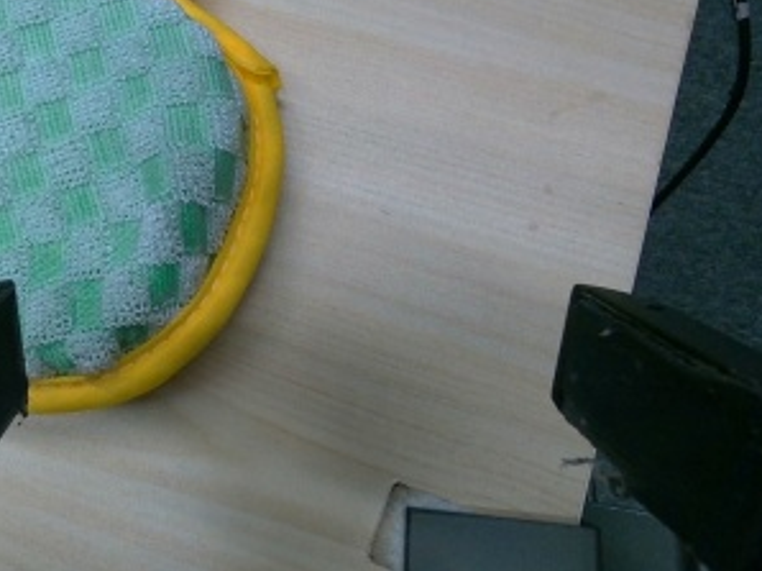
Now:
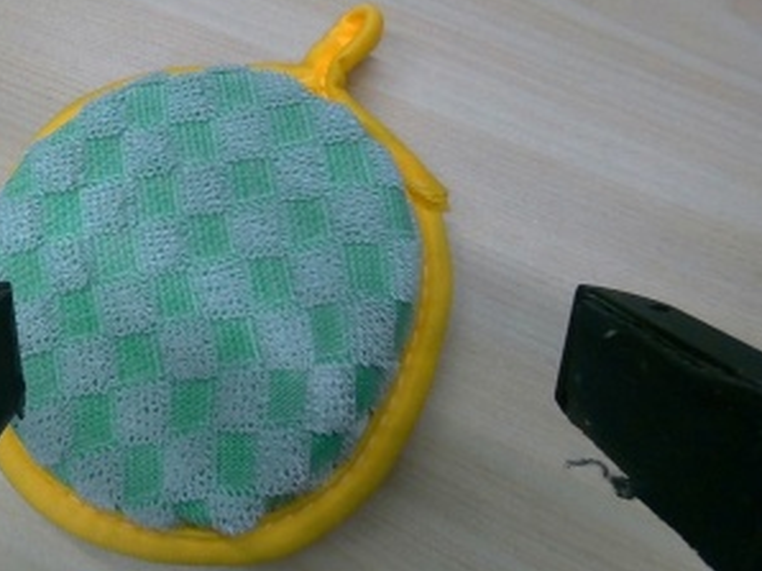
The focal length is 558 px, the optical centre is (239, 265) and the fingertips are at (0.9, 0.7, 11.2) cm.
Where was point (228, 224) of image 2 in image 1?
[70, 106]
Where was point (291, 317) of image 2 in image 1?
[126, 175]
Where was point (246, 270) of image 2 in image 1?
[87, 143]
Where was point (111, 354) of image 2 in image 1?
out of view
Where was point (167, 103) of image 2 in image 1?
[10, 11]
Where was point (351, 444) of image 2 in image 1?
[189, 279]
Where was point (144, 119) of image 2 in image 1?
out of view
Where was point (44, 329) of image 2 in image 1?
out of view
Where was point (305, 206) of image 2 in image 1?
[135, 82]
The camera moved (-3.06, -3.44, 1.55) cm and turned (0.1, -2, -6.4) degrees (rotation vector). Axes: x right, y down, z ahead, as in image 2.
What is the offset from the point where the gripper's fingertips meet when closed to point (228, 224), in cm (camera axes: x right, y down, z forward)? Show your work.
Match in image 1: (70, 106)
Lens distortion: small
Corrected for the turn = (70, 106) rotated by (-0.1, 2, 6.4) degrees = (110, 92)
Shift in y = 92 - 224 = -132 px
Pixels from centre = 92 - 265 = -173 px
Depth = (focal length · move down - pixels from centre · move ahead) / shift = (558 · (-3.44) - (-173) · 1.55) / (-132) = (-1919.52 - (-268.15)) / (-132) = -1651.37 / (-132) = 12.5 cm
Right of the camera = (x - centre x) · depth / focal length = (228 - 239) · 12.5 / 558 = -0.2 cm
Down from the camera = (y - centre y) · depth / focal length = (224 - 265) · 12.5 / 558 = -0.9 cm
From the fingertips = (right, down, depth) - fingertips = (-0.2, -0.9, 12.5) - (0.9, 0.7, 11.2) = (-1.1, -1.6, 1.3) cm
Between the fingers? no
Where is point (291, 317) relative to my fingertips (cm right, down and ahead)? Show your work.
Match in image 1: (126, 175)
Lens distortion: small
Corrected for the turn = (126, 175) rotated by (-0.1, 2, 6.4) degrees = (157, 166)
Shift in y = 166 - 317 = -151 px
Pixels from centre = 166 - 265 = -99 px
Depth = (focal length · move down - pixels from centre · move ahead) / shift = (558 · (-3.44) - (-99) · 1.55) / (-151) = (-1919.52 - (-153.45)) / (-151) = -1766.07 / (-151) = 11.7 cm
Right of the camera = (x - centre x) · depth / focal length = (291 - 239) · 11.7 / 558 = 1.1 cm
Down from the camera = (y - centre y) · depth / focal length = (317 - 265) · 11.7 / 558 = 1.1 cm
From the fingertips = (right, down, depth) - fingertips = (1.1, 1.1, 11.7) - (0.9, 0.7, 11.2) = (0.2, 0.4, 0.5) cm
Between the fingers? yes
